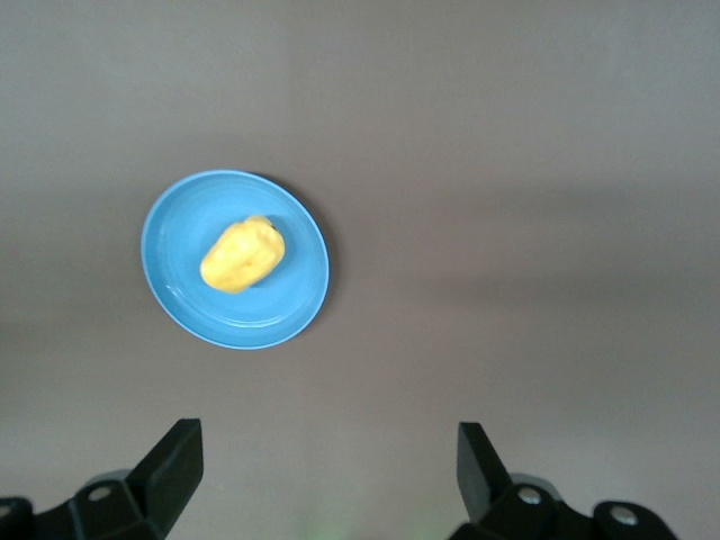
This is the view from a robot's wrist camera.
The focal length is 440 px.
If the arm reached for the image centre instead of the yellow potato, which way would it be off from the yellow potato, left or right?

Right

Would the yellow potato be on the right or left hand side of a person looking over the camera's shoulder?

Left

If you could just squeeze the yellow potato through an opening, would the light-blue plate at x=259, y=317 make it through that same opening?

No

